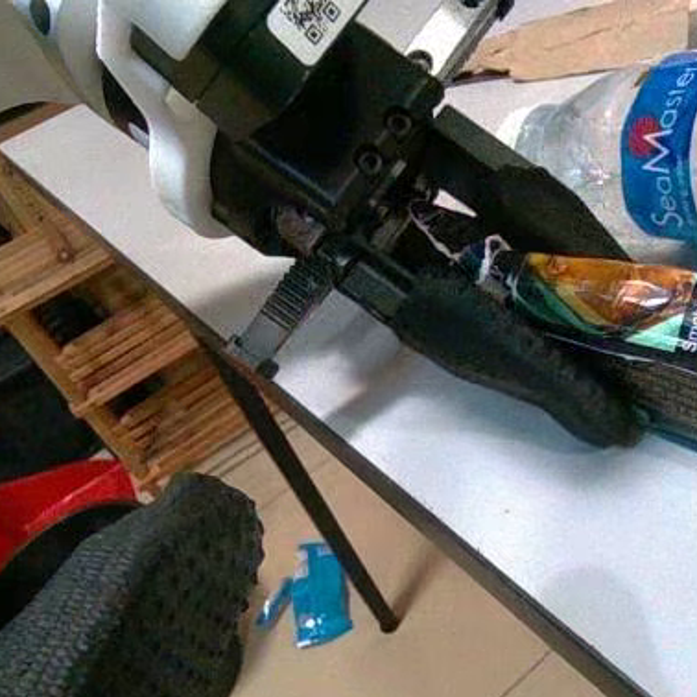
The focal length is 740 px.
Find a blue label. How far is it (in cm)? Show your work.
Pixel: (659, 129)
Opposite edges: (660, 236), (685, 52)
Apparent span = sqrt((685 - 660)^2 + (236 - 52)^2) = 186 px
Actual span ≈ 4.5 cm
Distance from the camera = focal length * actual span / apparent span = 740 * 4.5 / 186 = 17.9 cm
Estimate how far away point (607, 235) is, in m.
0.190
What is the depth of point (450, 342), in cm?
17.3
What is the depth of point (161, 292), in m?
0.299
